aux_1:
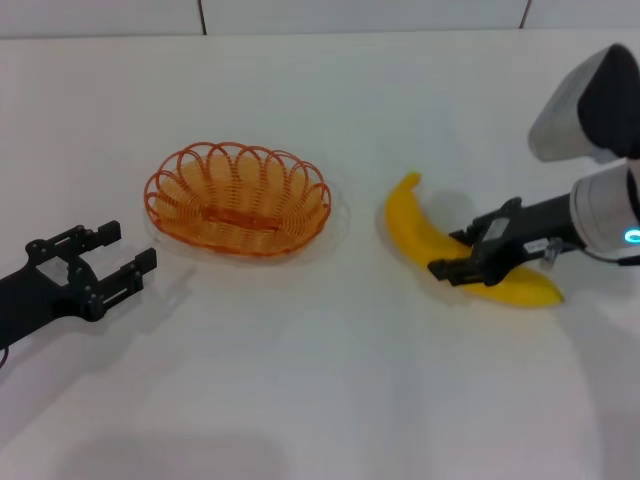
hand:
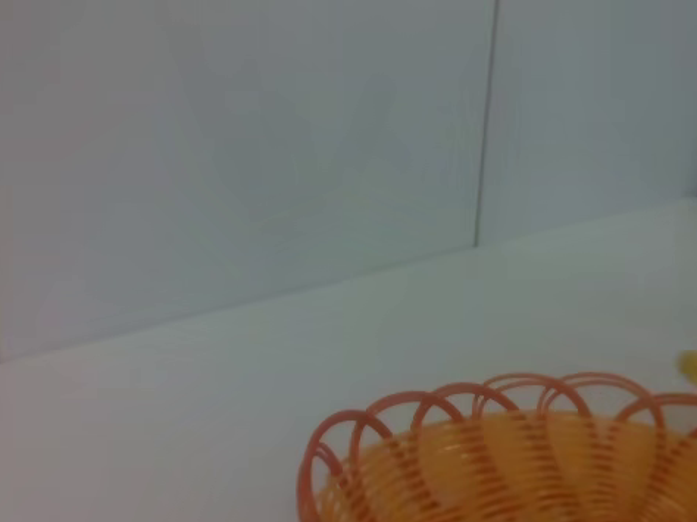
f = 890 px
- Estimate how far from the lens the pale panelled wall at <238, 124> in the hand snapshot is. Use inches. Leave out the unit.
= 20.5
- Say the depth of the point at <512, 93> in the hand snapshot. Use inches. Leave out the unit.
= 27.3
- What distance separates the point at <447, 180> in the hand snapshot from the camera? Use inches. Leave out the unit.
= 26.3
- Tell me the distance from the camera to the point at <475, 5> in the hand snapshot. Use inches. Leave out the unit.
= 25.1
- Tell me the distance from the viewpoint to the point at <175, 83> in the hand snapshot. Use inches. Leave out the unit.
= 19.1
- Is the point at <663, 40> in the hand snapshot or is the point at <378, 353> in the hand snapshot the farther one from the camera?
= point at <663, 40> in the hand snapshot
